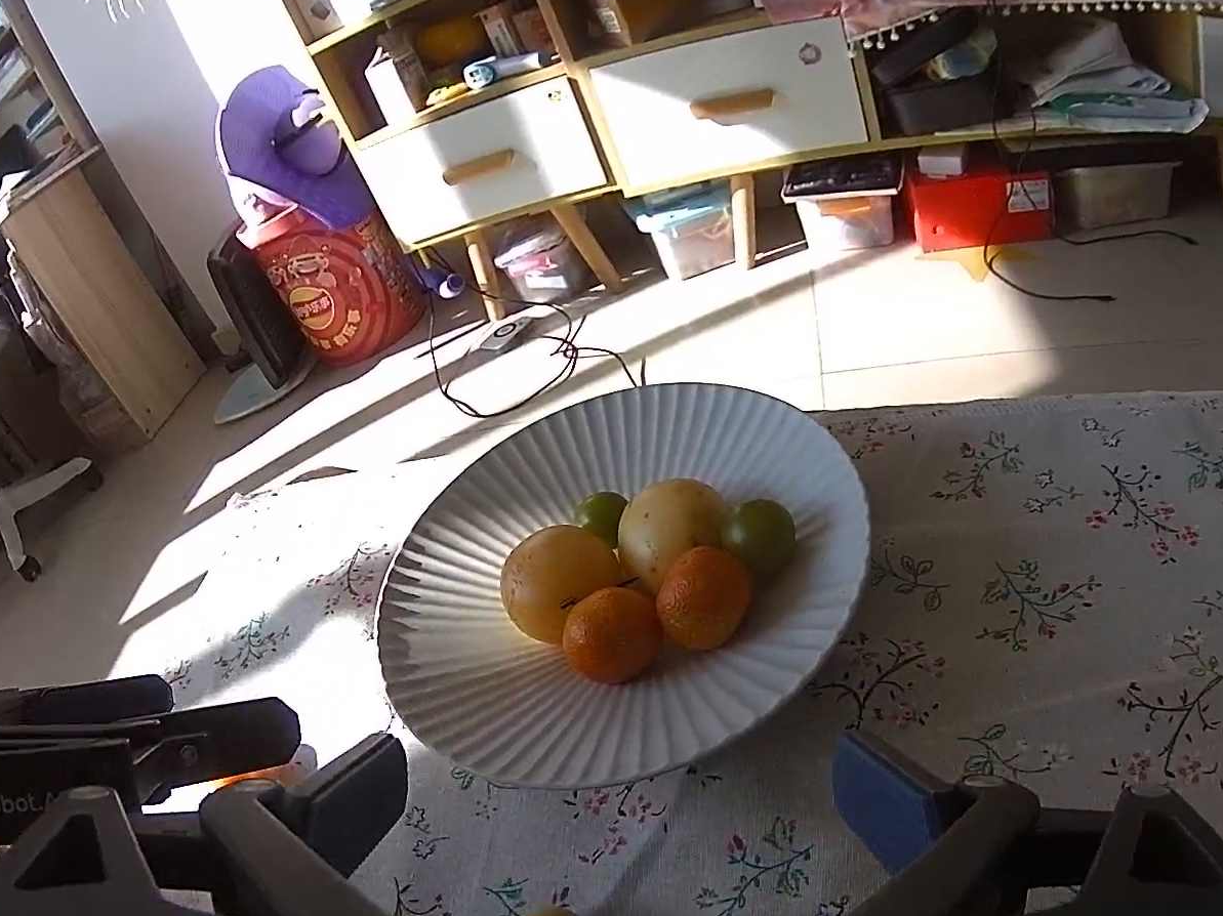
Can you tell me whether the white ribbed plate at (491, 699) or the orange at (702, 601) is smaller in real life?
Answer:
orange
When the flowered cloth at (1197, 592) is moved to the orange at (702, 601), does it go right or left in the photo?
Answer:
left
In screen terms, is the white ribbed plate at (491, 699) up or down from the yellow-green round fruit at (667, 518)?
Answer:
down
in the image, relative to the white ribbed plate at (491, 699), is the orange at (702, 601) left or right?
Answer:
right
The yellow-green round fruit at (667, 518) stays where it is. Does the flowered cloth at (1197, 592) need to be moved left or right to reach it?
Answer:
left
